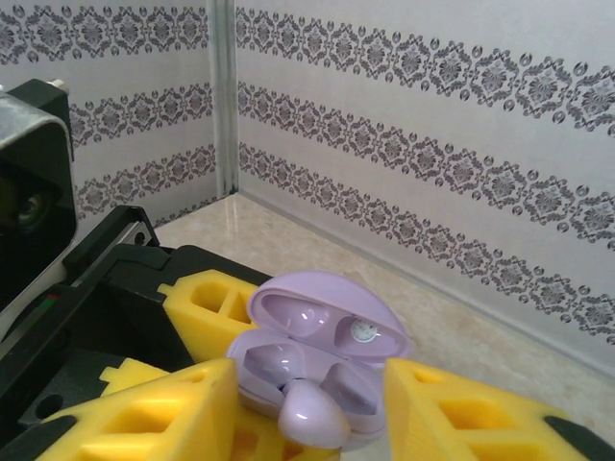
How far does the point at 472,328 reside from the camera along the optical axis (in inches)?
22.82

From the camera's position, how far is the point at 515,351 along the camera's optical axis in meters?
0.548

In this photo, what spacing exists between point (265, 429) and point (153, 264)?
2.40 inches

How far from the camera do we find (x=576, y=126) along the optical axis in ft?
1.496

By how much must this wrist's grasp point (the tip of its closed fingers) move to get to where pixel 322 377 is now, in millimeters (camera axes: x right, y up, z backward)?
(3, -3, -9)

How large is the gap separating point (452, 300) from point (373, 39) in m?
0.437

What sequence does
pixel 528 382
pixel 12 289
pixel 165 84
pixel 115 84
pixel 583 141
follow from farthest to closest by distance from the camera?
pixel 165 84 > pixel 115 84 > pixel 528 382 > pixel 583 141 > pixel 12 289

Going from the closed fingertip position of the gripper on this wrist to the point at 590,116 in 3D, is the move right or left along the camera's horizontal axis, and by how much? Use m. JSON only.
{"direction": "right", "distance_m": 0.335}

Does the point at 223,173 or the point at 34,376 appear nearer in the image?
the point at 34,376

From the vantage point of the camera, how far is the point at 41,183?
3.09 inches

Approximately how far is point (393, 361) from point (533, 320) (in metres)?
0.608

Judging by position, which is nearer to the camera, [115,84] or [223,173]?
[115,84]

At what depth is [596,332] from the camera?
0.533 m

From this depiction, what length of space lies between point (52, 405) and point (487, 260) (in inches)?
24.15

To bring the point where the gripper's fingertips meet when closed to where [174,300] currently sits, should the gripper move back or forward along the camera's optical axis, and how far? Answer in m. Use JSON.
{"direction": "forward", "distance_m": 0.020}

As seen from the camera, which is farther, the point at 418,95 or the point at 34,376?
the point at 418,95

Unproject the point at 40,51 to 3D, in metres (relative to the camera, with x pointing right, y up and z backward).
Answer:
(-0.384, 0.264, -0.538)

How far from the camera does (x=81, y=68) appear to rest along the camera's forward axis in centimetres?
58.7

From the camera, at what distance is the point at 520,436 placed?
0.058m

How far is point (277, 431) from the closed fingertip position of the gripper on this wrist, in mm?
18

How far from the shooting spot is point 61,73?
56.9cm

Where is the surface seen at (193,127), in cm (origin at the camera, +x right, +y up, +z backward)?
(-24.0, 22.6, -79.4)

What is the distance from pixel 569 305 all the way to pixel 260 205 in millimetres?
609

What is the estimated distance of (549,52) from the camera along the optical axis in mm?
444

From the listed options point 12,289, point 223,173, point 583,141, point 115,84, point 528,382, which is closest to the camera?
point 12,289

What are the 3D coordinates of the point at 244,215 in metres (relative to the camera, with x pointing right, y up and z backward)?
(-0.134, 0.040, -0.804)

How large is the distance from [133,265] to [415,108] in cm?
54.4
